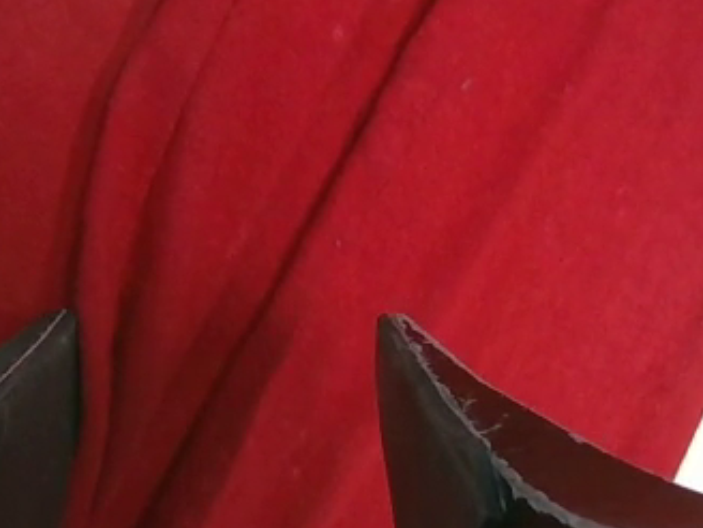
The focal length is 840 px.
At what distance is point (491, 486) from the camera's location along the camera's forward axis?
0.263ft

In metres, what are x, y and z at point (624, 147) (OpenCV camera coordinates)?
(0.070, -0.031, 0.221)

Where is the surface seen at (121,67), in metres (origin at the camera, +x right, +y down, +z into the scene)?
(-0.041, -0.035, 0.144)

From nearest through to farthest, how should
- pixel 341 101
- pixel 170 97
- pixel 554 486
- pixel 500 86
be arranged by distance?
pixel 554 486 < pixel 170 97 < pixel 341 101 < pixel 500 86

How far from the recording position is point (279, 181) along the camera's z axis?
16.6cm

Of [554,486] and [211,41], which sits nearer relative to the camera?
[554,486]

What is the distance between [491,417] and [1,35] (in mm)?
97

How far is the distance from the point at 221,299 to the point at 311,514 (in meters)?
0.052

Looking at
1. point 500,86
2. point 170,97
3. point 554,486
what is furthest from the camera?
point 500,86

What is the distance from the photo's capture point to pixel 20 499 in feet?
0.354

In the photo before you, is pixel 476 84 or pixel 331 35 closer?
pixel 331 35

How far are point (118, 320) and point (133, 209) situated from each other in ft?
0.069

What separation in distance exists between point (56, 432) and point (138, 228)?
41mm

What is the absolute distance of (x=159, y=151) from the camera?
0.150m

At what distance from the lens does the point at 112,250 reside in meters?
0.147

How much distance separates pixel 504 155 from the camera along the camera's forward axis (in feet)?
0.653

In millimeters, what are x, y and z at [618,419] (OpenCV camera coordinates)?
(71, 41, 236)

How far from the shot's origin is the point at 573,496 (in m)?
0.075

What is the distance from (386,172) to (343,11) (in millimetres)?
36

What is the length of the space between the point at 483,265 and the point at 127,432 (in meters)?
0.091

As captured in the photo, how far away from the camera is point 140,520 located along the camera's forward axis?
0.537ft

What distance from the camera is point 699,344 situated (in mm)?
248

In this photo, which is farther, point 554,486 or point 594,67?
point 594,67
